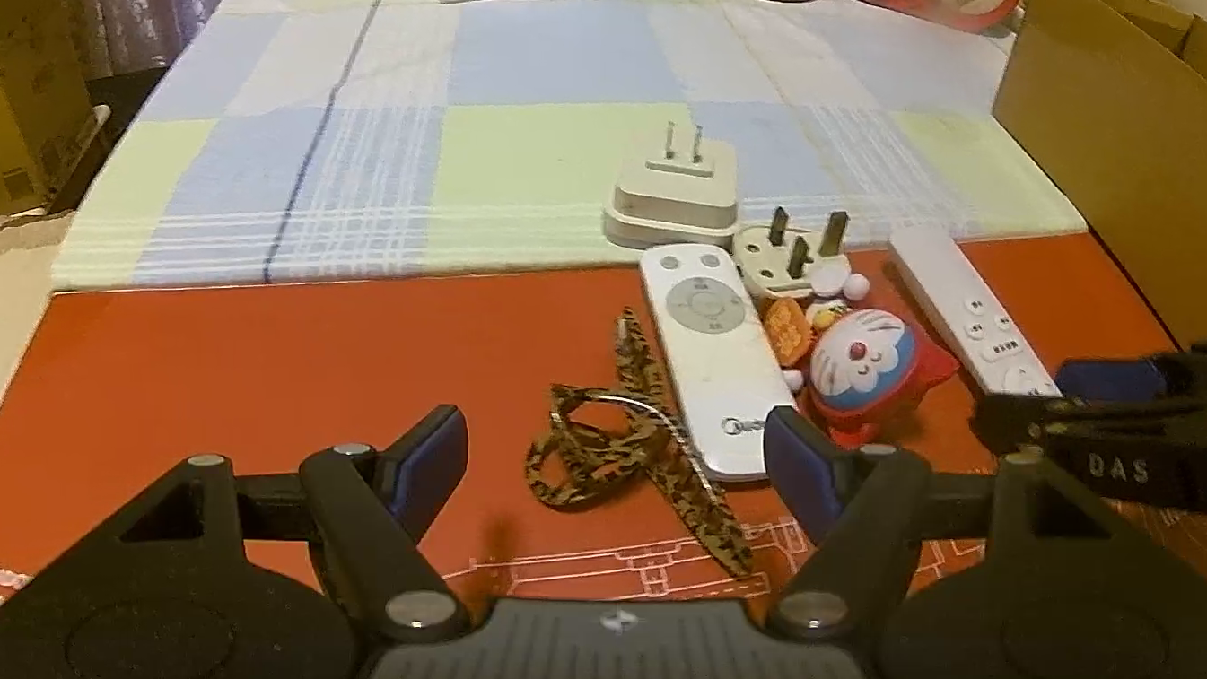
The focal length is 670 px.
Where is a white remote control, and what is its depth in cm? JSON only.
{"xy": [727, 378], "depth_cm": 23.5}
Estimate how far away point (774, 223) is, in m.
0.285
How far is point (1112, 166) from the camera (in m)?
0.329
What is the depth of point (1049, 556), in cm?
6.0
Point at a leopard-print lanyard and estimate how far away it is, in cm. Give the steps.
Position in the image: (598, 459)
Endpoints: (555, 507), (685, 443)
Span in the image = sqrt((685 - 555)**2 + (507 - 443)**2) = 145 px
True span ~ 4.7 cm
Depth = focal length * true span / span in the image = 670 * 4.7 / 145 = 21.7 cm
